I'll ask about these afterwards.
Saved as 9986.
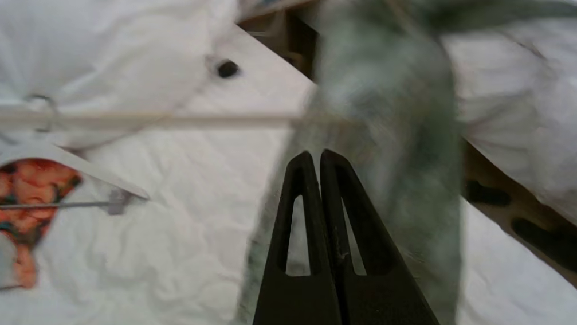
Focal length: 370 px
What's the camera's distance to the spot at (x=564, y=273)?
47.7 inches
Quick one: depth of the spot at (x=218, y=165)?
30.5 inches
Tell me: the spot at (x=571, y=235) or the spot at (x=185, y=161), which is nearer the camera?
the spot at (x=185, y=161)
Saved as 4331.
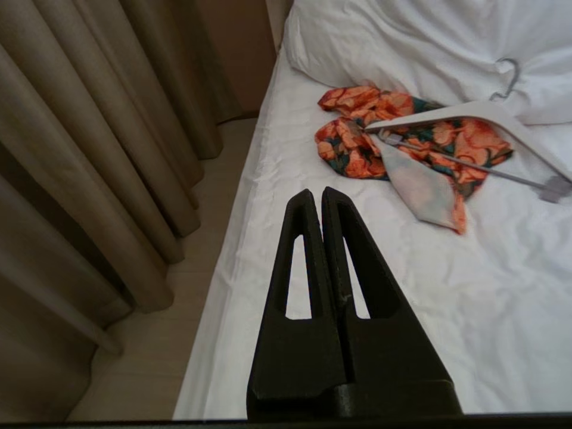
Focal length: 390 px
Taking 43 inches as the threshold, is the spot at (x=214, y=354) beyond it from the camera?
nope
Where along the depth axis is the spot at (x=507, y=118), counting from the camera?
29.5 inches
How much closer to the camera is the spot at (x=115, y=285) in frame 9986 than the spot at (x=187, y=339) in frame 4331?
28.9 inches
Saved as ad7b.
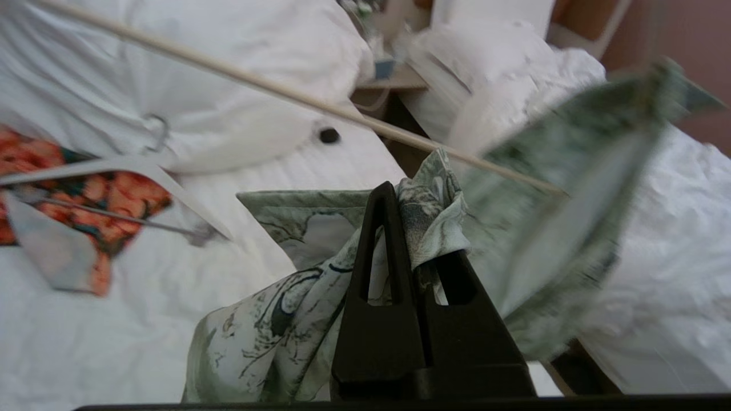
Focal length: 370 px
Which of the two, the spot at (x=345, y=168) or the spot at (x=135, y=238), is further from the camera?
the spot at (x=345, y=168)
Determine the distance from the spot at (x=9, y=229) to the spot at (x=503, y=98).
55.5 inches
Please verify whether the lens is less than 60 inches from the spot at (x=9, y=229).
yep
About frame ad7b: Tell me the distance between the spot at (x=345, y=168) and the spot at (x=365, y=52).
16.8 inches
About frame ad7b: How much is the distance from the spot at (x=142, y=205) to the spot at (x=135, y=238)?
3.2 inches
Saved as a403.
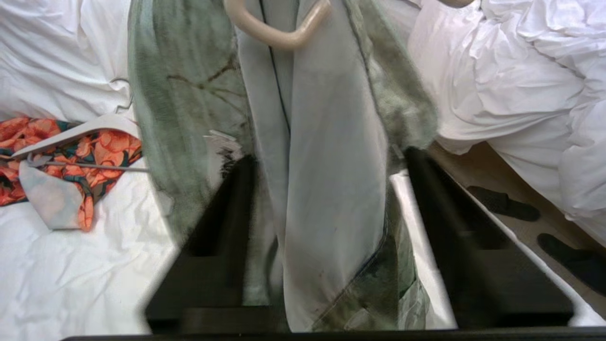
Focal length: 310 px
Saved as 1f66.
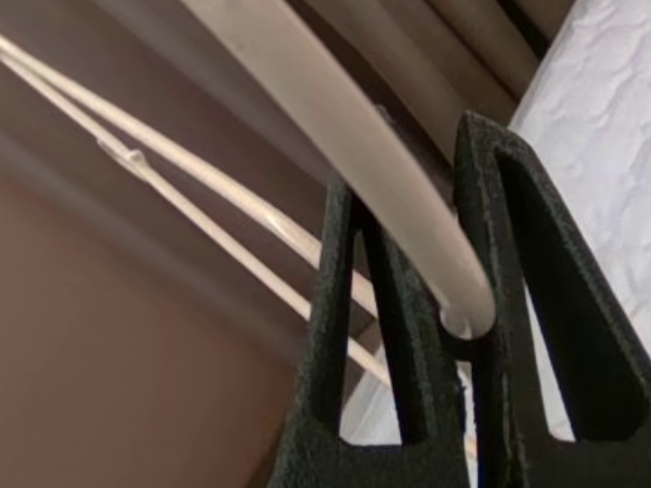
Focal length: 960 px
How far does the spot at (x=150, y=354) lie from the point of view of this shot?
74.9 inches
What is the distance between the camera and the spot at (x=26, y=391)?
68.9 inches
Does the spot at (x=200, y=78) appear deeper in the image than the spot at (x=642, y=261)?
yep
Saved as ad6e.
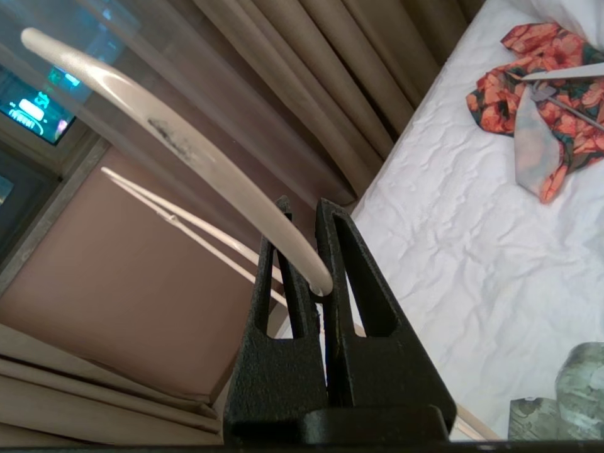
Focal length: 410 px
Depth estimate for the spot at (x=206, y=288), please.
72.1 inches
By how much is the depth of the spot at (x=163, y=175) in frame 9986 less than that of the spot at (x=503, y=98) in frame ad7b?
23.1 inches
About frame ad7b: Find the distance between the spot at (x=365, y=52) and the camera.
46.3 inches
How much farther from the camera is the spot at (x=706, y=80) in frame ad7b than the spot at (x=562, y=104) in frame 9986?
41.2 inches
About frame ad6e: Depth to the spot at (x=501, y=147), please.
36.6 inches
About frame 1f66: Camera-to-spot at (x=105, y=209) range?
68.5 inches
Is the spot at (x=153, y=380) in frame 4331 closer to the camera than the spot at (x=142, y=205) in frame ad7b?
nope
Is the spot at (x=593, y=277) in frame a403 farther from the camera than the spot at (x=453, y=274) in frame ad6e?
yep
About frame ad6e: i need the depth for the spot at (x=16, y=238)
54.5 inches
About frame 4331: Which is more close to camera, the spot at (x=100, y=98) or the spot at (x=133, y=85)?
the spot at (x=100, y=98)
